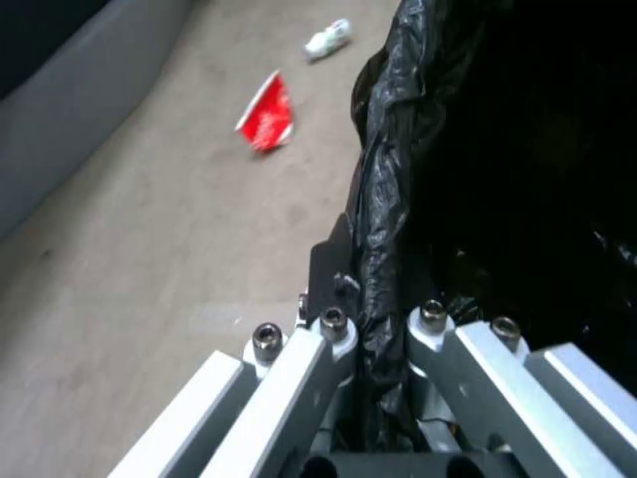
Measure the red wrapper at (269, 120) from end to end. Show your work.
Actual size ≈ 13.8 cm
Edge pixels: (252, 146), (287, 94)
Size in pixels = √((287 - 252)² + (146 - 94)²) = 63 px
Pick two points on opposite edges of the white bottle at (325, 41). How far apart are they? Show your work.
Actual size ≈ 14.7 cm
Edge pixels: (306, 54), (350, 26)
Size in pixels = √((350 - 306)² + (54 - 26)²) = 52 px
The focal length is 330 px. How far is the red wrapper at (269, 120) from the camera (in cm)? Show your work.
Distance = focal length × actual size / size in pixels = 330 × 13.8 / 63 = 72.3 cm
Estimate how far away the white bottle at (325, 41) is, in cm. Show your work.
Distance = focal length × actual size / size in pixels = 330 × 14.7 / 52 = 93.3 cm
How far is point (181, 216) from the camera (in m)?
0.64
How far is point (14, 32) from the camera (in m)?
0.62
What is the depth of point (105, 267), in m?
0.60
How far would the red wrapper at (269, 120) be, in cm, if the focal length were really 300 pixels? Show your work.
Distance = focal length × actual size / size in pixels = 300 × 13.8 / 63 = 65.7 cm
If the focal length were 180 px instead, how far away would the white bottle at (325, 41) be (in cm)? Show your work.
Distance = focal length × actual size / size in pixels = 180 × 14.7 / 52 = 50.9 cm
